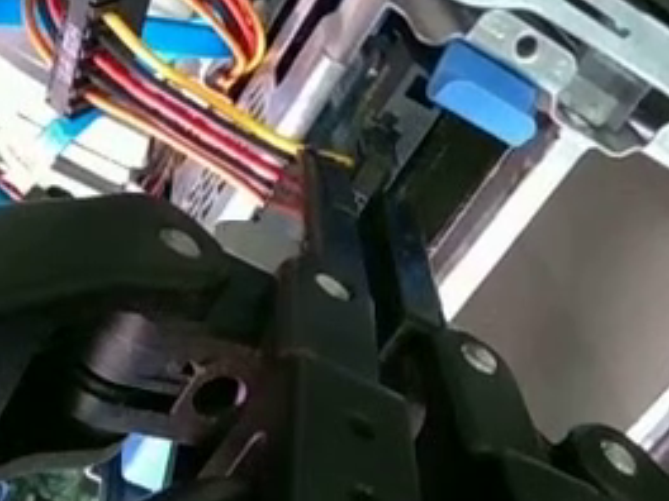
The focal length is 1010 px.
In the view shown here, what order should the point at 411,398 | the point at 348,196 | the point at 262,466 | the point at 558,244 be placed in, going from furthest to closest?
the point at 558,244
the point at 348,196
the point at 411,398
the point at 262,466

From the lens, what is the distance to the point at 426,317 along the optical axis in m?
0.13

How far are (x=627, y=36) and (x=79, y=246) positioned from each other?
80 millimetres

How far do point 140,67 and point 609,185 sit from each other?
14.1 cm

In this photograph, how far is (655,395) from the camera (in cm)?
19.3

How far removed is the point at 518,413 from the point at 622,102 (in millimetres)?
60

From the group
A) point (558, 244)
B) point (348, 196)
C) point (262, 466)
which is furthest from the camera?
point (558, 244)

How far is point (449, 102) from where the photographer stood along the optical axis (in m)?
0.15

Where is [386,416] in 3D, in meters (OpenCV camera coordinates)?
(0.005, 0.016, 0.098)

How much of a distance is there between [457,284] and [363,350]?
6.5cm

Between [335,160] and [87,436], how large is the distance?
0.07 m

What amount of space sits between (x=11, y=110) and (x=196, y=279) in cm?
16.5

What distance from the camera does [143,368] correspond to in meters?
0.11

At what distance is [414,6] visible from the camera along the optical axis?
0.16 meters

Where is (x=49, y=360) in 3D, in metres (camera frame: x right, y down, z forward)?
(-0.031, 0.012, 0.108)

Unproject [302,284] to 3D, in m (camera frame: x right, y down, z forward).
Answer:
(-0.004, 0.004, 0.120)

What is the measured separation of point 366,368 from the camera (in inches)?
4.24

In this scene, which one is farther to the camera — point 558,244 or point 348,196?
point 558,244

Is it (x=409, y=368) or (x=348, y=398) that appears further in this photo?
(x=409, y=368)

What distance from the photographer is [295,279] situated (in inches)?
4.78

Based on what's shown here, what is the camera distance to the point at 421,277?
14.4 cm

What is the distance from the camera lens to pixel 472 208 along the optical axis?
0.556 ft
